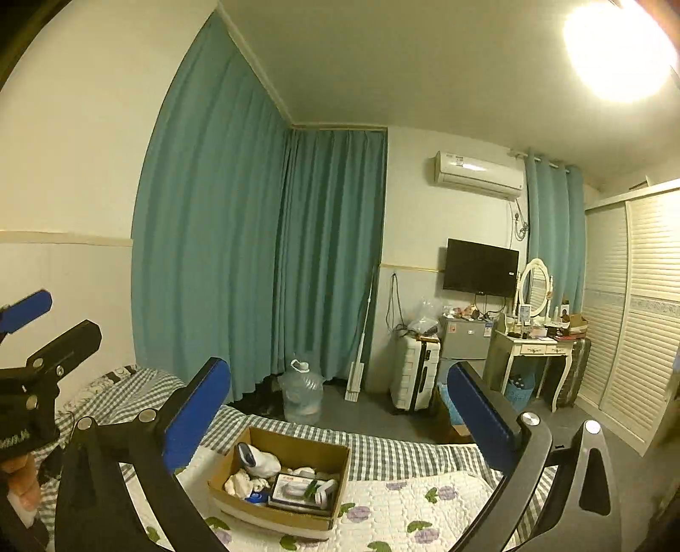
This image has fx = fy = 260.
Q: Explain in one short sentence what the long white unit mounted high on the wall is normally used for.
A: It is used to cool or heat the air in the room.
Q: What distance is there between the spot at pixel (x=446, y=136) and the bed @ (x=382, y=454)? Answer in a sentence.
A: It's about 2.57m.
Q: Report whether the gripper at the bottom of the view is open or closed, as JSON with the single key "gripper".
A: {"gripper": "open"}
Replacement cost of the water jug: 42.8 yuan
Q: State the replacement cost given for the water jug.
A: 42.8 yuan
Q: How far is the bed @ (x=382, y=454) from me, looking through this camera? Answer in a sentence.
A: The bed @ (x=382, y=454) sits about 0.53m away.
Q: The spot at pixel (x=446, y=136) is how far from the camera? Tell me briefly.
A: Depth: 2.07m.
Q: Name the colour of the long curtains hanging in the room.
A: Teal
